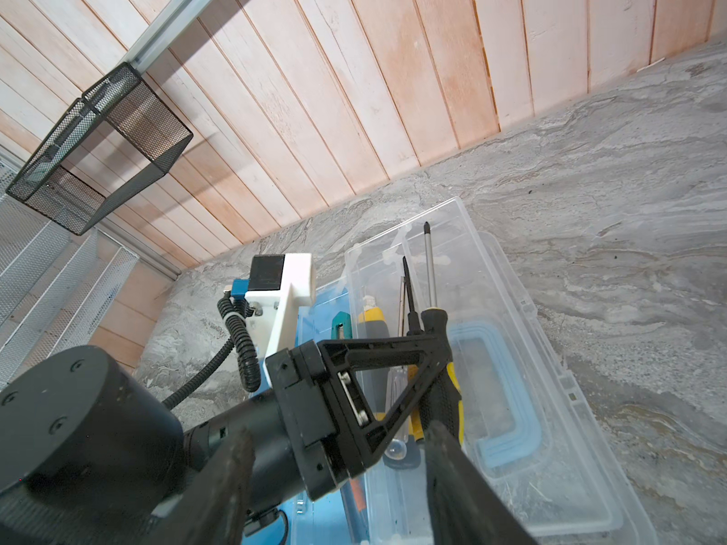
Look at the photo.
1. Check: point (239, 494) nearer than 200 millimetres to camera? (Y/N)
Y
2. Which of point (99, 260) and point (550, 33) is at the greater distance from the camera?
point (99, 260)
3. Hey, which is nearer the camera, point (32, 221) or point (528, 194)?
point (528, 194)
